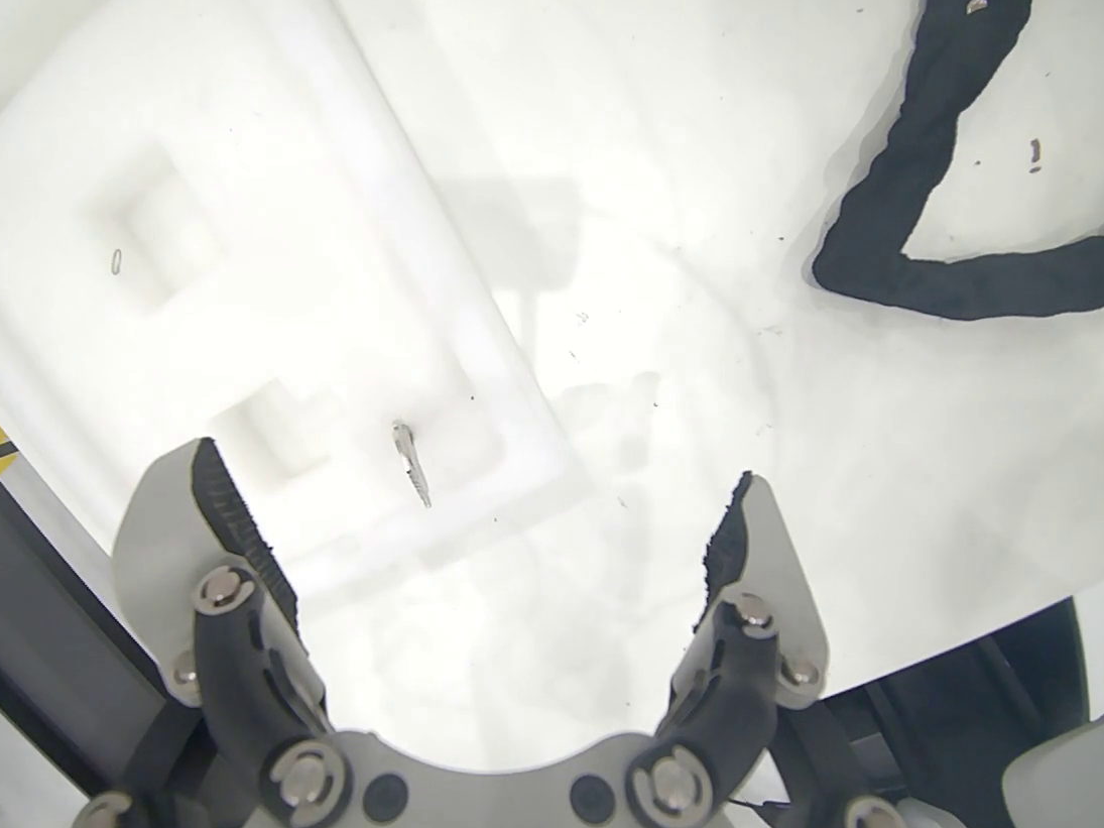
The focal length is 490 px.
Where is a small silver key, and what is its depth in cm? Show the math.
Location: (414, 468)
Edges: (398, 419), (422, 501)
Size in pixels = √((422 − 398)² + (501 − 419)²) = 85 px
Actual size ≈ 3.4 cm
Distance = focal length × actual size / size in pixels = 490 × 3.4 / 85 = 19.6 cm
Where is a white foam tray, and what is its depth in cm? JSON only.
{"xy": [179, 218], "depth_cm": 17.6}
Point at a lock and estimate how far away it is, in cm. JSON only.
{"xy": [877, 238], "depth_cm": 16.0}
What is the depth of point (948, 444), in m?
0.201
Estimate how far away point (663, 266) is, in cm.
19.1
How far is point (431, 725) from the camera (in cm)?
29.3
